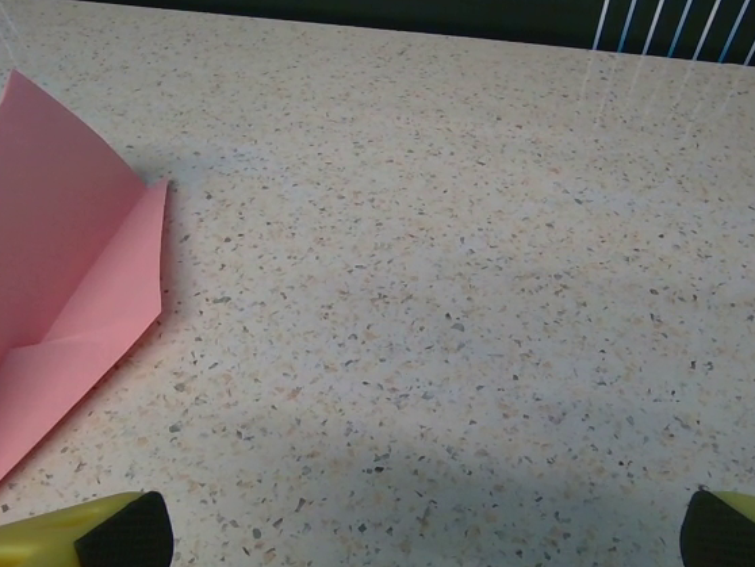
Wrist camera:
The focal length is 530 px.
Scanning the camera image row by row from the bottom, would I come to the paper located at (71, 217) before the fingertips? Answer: No.
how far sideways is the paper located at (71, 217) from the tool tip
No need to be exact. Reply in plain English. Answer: The left-right offset of the paper with respect to the end effector is 148 mm left.
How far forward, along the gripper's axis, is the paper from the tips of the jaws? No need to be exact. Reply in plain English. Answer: The approach-axis offset between the TCP and the paper is 149 mm.
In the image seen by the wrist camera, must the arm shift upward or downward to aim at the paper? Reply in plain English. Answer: In my own camera frame, to point at the paper I have to go up.
